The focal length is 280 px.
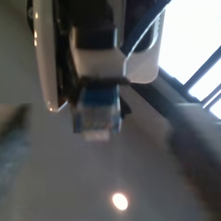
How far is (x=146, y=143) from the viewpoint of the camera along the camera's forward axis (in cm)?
227.0

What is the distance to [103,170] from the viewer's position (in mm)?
1966

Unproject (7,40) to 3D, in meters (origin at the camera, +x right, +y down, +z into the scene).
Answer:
(-0.893, -0.602, 2.421)

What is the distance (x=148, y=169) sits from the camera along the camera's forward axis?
2121 mm

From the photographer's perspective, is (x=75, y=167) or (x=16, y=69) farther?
(x=16, y=69)

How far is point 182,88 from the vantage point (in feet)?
10.38

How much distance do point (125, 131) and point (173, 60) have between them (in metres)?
1.37

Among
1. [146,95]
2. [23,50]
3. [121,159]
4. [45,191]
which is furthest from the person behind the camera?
[146,95]

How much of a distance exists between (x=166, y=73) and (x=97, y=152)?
1535 millimetres

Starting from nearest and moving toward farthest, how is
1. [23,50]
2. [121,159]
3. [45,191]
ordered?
[45,191] < [121,159] < [23,50]

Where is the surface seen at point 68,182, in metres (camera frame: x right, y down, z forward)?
(-0.271, 0.466, 1.819)

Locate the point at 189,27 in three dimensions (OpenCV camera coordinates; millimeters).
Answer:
(873, -909, 3136)

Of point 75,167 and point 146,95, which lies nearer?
point 75,167

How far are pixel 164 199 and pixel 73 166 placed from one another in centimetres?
68.8

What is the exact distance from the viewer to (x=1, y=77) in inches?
85.17

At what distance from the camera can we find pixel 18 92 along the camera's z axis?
213.1 centimetres

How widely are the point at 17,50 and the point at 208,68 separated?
6.447ft

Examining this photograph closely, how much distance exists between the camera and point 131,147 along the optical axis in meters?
2.19

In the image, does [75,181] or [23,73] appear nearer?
[75,181]

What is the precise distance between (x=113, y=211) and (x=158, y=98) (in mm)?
1375

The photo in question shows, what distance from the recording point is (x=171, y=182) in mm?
2125

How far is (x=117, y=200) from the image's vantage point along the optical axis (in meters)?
1.88

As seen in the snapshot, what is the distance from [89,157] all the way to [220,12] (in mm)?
2105
